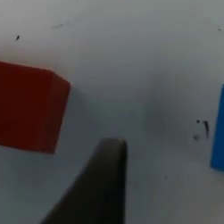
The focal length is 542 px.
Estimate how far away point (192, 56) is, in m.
0.38
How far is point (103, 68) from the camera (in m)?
0.38
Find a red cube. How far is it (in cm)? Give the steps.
Pixel: (13, 105)
Opposite edges: (3, 146), (24, 65)
Size in pixels = sqrt((24 - 3)^2 + (146 - 65)^2) = 84 px
True size ≈ 4.9 cm
Depth = focal length * true size / size in pixels = 542 * 4.9 / 84 = 31.6 cm
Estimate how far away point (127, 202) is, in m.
0.35
